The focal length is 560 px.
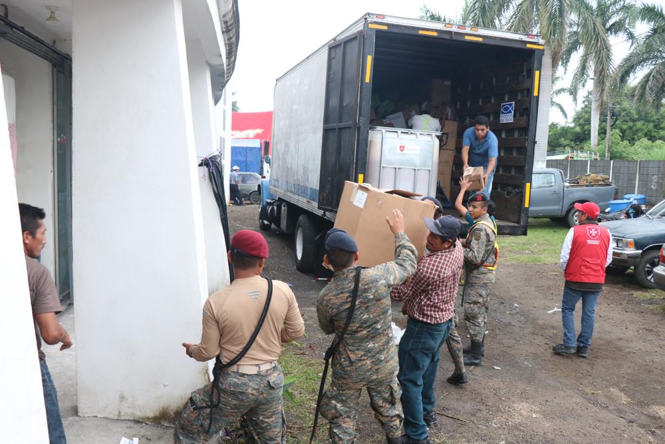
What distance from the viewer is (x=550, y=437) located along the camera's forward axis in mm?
4137

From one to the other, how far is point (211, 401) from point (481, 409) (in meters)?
2.55

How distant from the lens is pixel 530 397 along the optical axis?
15.9ft

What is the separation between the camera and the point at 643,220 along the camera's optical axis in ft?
33.0

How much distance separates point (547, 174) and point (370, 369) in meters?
13.9

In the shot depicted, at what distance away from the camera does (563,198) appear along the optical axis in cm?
1574

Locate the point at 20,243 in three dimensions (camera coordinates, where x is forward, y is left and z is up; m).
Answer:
(1.85, 1.03, -0.07)

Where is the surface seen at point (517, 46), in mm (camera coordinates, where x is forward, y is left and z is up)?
(7055, -2333, 2219)

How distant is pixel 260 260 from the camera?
288 centimetres

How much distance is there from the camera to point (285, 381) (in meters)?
3.93

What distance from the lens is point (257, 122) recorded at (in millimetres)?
31828

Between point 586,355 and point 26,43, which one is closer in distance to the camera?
point 26,43

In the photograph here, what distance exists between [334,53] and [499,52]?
7.63 ft

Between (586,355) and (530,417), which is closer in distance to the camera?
(530,417)

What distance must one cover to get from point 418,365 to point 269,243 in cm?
836

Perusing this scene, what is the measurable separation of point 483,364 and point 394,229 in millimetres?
2574

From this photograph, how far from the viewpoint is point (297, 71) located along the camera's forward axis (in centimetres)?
991

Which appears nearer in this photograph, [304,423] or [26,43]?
[304,423]

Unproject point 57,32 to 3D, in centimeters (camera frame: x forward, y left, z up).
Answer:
(540, 266, 183)

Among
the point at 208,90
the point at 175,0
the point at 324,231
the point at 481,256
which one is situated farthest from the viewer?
the point at 324,231

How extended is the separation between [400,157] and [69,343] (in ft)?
15.9

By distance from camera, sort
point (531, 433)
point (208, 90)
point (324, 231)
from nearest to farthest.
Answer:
point (531, 433) < point (208, 90) < point (324, 231)

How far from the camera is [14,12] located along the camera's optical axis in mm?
4523
